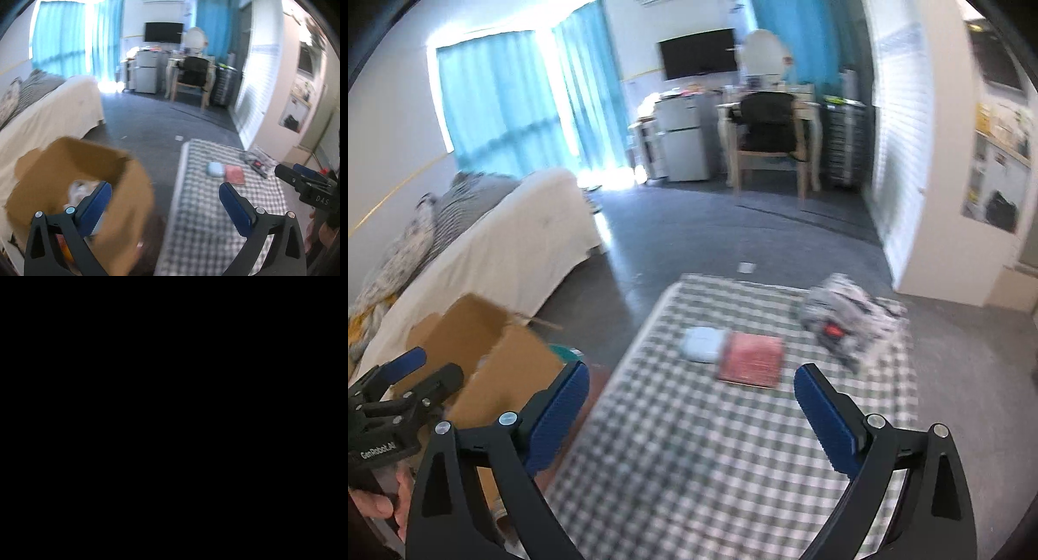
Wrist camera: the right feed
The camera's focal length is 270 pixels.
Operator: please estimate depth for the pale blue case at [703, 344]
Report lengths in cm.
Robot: Roughly 32.3 cm.
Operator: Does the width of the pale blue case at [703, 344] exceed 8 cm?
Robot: No
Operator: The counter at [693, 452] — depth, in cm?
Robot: Approximately 23.2 cm.
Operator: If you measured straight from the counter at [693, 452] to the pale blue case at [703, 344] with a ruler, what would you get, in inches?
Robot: roughly 5.3 in
